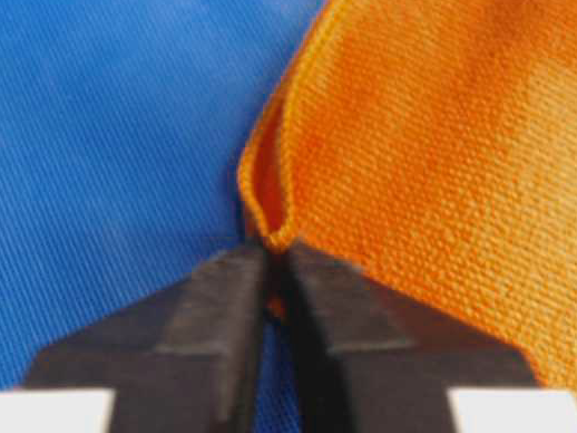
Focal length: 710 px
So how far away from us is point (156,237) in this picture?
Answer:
16.1 centimeters
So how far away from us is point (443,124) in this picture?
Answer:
17.9 centimeters
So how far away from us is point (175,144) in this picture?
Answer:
16.9 centimeters
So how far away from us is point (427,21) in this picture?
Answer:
18.7 centimeters
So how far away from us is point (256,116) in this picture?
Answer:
17.5 centimeters
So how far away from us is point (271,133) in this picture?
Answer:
17.5 centimeters
